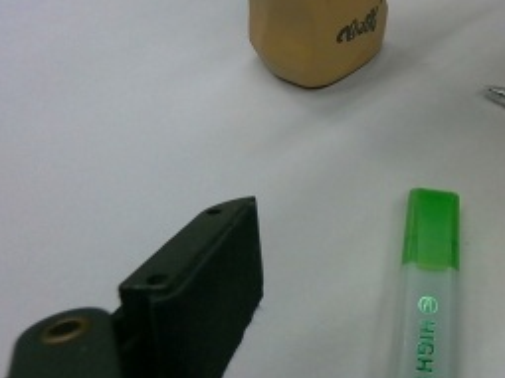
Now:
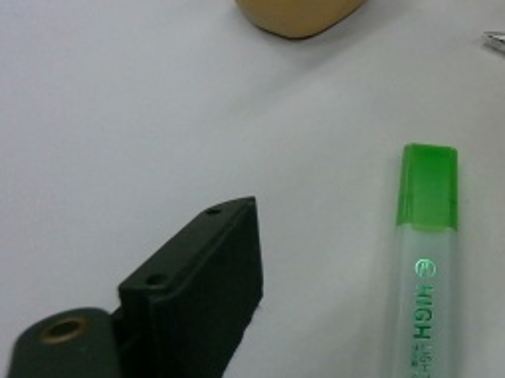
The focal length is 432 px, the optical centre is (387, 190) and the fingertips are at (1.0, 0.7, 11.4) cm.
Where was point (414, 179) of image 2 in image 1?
[419, 221]
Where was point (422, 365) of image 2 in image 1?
out of view
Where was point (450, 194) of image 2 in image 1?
[452, 236]
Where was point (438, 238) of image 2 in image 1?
[441, 276]
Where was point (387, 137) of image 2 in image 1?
[394, 181]
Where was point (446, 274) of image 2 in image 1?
[447, 310]
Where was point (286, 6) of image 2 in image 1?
[304, 59]
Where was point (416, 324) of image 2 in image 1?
[419, 357]
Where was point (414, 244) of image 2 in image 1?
[418, 281]
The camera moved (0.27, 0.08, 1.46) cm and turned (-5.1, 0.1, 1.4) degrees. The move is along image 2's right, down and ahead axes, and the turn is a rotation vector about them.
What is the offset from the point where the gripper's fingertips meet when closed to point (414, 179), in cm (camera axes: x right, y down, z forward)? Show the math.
Match in image 1: (419, 221)
Lens distortion: small
With the camera's turn undone = (419, 221) rotated by (5.1, -0.1, -1.4) degrees = (418, 182)
Parallax in x = 418 - 414 = 4 px, too small to triangulate
Depth ≈ 17.6 cm
Right of the camera = (x - centre x) * depth / focal length = (414 - 387) * 17.6 / 432 = 1.1 cm
Down from the camera = (y - centre y) * depth / focal length = (179 - 190) * 17.6 / 432 = -0.4 cm
From the fingertips = (right, down, depth) - fingertips = (1.1, -0.4, 17.6) - (1.0, 0.7, 11.4) = (0.1, -1.1, 6.2) cm
Between the fingers? no
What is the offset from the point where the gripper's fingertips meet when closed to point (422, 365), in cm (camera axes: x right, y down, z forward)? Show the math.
Match in image 1: out of view, so can't triangulate
Depth ≈ 13.8 cm
Right of the camera = (x - centre x) * depth / focal length = (422 - 387) * 13.8 / 432 = 1.1 cm
Down from the camera = (y - centre y) * depth / focal length = (365 - 190) * 13.8 / 432 = 5.6 cm
From the fingertips = (right, down, depth) - fingertips = (1.1, 5.6, 13.8) - (1.0, 0.7, 11.4) = (0.1, 4.9, 2.4) cm
Between the fingers? no
